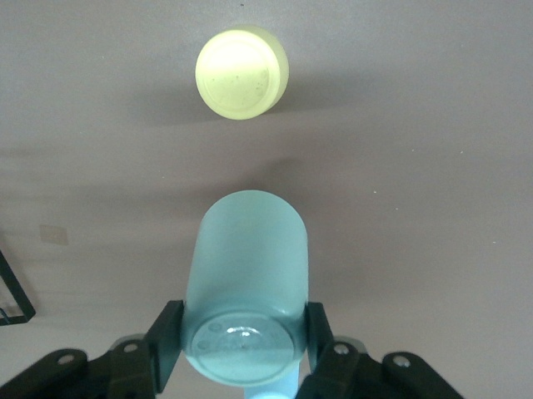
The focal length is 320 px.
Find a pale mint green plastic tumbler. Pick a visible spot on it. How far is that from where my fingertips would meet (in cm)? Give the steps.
Where the fingertips would meet: at (247, 317), depth ≈ 16.4 cm
Pale mint green plastic tumbler: at (243, 330), depth ≈ 13.5 cm
Forward = object depth − fingertip depth = 13.5 − 16.4 = -2.9 cm
Right of the fingertips ≈ 0.0 cm
Down from the fingertips ≈ -0.5 cm
Straight-line distance = √(forward² + right² + down²) = √((-2.9)² + 0.0² + (-0.5)²) = 2.9 cm
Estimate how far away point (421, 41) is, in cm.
27.7
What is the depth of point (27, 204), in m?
0.341
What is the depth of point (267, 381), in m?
0.149
